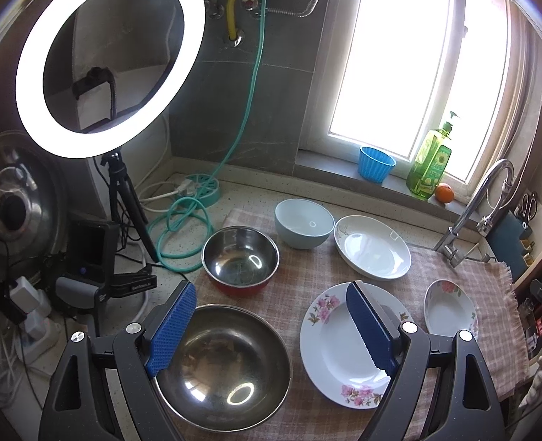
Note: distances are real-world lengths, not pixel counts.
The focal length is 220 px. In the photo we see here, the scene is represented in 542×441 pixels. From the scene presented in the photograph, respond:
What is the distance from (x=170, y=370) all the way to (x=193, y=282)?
18.7cm

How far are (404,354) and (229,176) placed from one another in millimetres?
580

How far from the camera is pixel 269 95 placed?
444 millimetres

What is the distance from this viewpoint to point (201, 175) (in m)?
0.56

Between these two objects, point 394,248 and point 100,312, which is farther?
point 394,248

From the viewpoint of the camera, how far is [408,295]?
34.6 centimetres

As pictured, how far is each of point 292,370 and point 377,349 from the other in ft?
0.50

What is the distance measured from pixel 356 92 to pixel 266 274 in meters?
0.56

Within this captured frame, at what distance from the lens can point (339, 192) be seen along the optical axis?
0.57 meters

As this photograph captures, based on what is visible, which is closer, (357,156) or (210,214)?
(210,214)

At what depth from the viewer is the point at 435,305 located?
1.068 feet

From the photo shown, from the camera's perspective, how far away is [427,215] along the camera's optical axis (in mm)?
557

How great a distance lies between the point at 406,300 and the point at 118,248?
0.57 m

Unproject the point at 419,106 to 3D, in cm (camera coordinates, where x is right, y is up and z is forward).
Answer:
(46.0, 35.7, 49.2)

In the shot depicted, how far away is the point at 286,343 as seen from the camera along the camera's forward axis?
270mm

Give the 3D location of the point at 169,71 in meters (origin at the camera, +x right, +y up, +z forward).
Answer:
(-0.146, 0.215, 0.235)

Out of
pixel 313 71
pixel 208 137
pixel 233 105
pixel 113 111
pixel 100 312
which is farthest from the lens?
pixel 208 137

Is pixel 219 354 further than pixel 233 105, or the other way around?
pixel 233 105

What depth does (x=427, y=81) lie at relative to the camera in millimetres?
432

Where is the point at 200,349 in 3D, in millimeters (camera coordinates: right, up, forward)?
(-80, -145, 205)

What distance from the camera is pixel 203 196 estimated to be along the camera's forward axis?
0.49 m

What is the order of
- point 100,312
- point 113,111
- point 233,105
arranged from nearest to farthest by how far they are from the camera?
point 113,111
point 100,312
point 233,105

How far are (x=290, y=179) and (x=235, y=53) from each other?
13.87 inches
